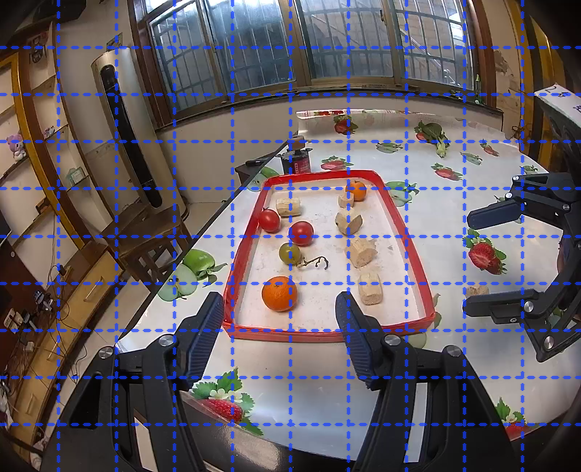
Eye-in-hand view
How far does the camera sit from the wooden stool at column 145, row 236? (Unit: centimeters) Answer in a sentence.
In camera coordinates, the wooden stool at column 145, row 236 has a depth of 99.6 cm.
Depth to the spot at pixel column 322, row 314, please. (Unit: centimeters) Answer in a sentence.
The camera is separated from the spot at pixel column 322, row 314 by 21.6 cm.
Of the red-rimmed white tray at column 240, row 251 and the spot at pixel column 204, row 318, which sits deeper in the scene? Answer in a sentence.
Comparing the spot at pixel column 204, row 318 and the red-rimmed white tray at column 240, row 251, the more distant object is the red-rimmed white tray at column 240, row 251.
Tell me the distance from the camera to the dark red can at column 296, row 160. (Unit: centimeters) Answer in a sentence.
Relative to the camera, the dark red can at column 296, row 160 sits at a depth of 41.8 cm.
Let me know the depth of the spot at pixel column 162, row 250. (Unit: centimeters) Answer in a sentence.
Judging by eye, the spot at pixel column 162, row 250 is 156.2 cm from the camera.
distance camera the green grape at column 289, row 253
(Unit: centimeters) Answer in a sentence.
In this image, the depth of the green grape at column 289, row 253 is roughly 26.5 cm.
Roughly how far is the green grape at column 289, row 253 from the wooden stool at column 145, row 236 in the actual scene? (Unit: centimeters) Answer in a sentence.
The actual distance between the green grape at column 289, row 253 and the wooden stool at column 145, row 236 is close to 100.7 cm.
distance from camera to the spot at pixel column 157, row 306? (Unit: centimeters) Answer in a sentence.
Measured from the camera, the spot at pixel column 157, row 306 is 24.2 cm away.
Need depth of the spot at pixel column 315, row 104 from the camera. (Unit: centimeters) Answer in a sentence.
Looking through the camera, the spot at pixel column 315, row 104 is about 125.2 cm away.
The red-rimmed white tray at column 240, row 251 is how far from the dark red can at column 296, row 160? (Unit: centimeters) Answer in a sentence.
Between the dark red can at column 296, row 160 and the red-rimmed white tray at column 240, row 251, the distance is 23.6 cm.
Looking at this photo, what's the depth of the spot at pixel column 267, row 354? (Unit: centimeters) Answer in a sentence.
The distance between the lens and the spot at pixel column 267, row 354 is 19.3 cm.
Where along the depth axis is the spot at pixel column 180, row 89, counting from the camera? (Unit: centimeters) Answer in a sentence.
Along the camera's viewing axis, the spot at pixel column 180, row 89 is 161.2 cm out.
